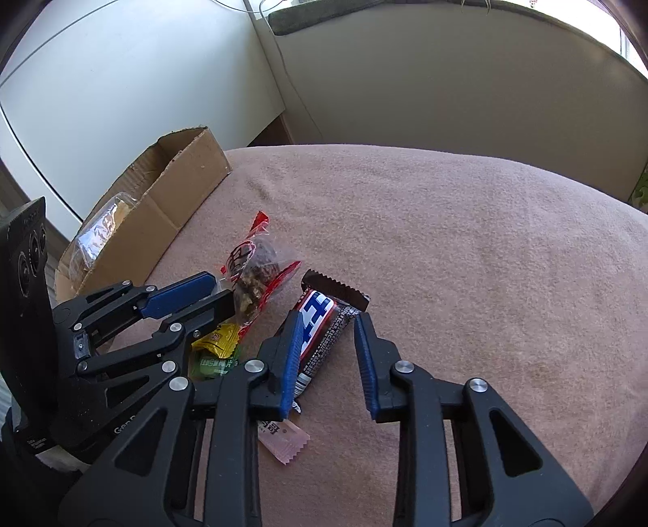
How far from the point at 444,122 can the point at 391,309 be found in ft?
1.891

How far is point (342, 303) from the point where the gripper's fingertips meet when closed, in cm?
1.4

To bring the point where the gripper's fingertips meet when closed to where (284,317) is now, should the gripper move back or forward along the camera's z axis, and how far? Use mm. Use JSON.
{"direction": "forward", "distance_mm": 21}

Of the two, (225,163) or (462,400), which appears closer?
(462,400)

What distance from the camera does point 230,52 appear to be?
0.424 metres

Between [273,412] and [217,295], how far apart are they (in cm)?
9.2

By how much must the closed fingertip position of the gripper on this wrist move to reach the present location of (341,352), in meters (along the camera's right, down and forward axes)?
(0.008, 0.016, 0.001)

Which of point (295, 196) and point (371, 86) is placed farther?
point (371, 86)

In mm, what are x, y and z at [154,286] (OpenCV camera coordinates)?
(-117, 21, 141)

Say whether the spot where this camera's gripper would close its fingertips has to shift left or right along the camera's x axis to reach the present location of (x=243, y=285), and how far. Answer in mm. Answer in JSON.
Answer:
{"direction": "left", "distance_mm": 47}

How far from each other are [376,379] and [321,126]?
725mm

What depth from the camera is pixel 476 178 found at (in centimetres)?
17.3

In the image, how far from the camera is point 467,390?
0.205 ft

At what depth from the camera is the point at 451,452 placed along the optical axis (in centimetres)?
8.2

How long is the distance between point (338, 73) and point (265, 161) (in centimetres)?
44.3

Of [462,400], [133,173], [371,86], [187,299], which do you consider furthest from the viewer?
[371,86]

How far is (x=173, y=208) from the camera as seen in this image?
0.701 feet

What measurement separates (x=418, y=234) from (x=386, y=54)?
52.2 cm

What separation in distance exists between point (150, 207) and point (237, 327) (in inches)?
5.70

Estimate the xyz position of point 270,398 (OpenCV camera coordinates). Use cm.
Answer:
(-1.7, 4.4, 6.7)

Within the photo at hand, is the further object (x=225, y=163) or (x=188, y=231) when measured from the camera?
(x=225, y=163)

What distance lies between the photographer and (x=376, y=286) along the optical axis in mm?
148

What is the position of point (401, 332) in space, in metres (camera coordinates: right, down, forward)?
(0.042, 0.042, 0.128)

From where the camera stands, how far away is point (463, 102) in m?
0.438

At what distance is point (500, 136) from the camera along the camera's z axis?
0.454 m

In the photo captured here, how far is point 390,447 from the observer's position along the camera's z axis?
9.4cm

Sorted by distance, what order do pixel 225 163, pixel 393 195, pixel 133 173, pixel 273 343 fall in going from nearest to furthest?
pixel 273 343
pixel 393 195
pixel 225 163
pixel 133 173
